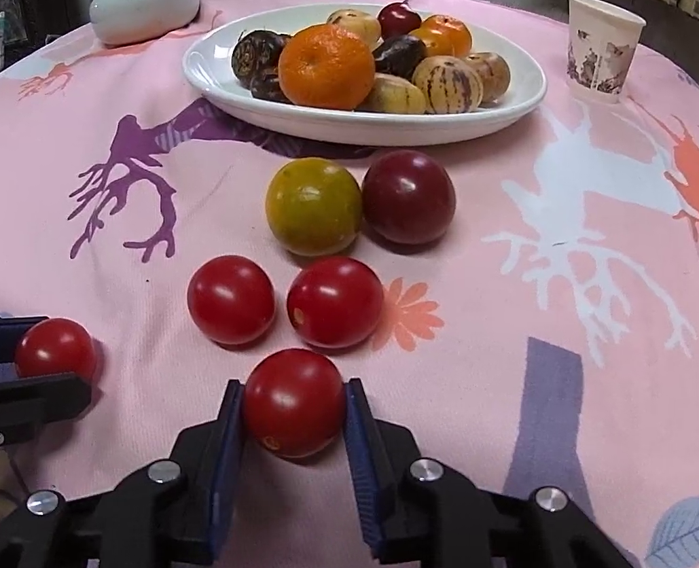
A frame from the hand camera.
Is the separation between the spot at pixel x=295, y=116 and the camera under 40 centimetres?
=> Yes
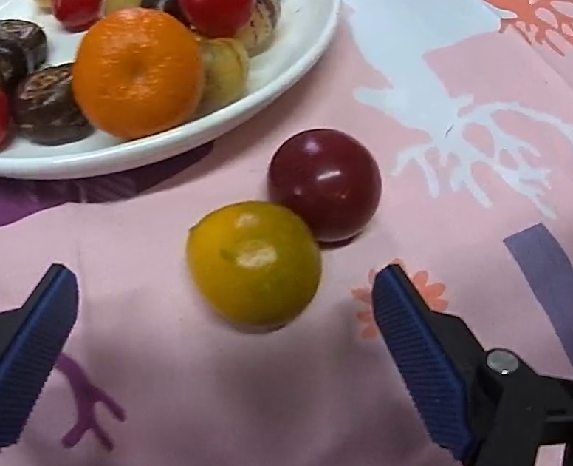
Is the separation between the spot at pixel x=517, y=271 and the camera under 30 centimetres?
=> Yes
